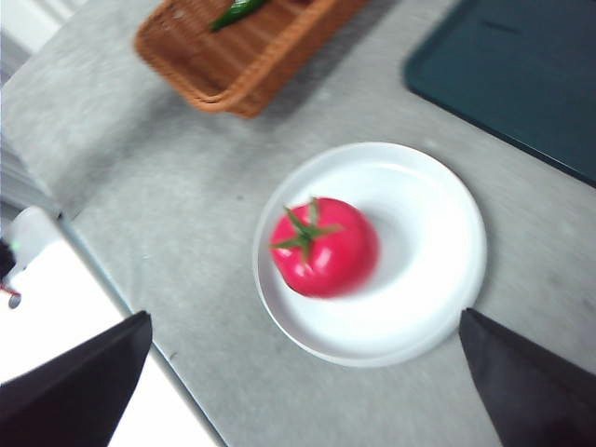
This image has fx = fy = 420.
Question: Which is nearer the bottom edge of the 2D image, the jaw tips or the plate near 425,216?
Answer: the jaw tips

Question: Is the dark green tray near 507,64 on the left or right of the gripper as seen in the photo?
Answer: right

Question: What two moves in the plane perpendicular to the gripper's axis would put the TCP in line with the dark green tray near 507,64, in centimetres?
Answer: 17.5 cm right; 6.7 cm up

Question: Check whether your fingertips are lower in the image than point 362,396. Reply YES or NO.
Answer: NO

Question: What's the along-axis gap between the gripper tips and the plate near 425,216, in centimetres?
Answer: 21.5 cm

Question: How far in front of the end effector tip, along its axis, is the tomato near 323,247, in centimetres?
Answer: 16.3 cm

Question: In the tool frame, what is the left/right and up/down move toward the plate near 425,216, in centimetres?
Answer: 9.7 cm right; 4.7 cm down

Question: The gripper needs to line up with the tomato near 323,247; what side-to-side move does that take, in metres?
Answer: 0.012 m right

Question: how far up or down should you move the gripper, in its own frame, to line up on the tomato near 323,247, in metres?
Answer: 0.050 m down

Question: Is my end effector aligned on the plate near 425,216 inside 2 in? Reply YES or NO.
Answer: NO

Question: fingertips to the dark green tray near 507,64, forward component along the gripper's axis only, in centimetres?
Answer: 28.6 cm

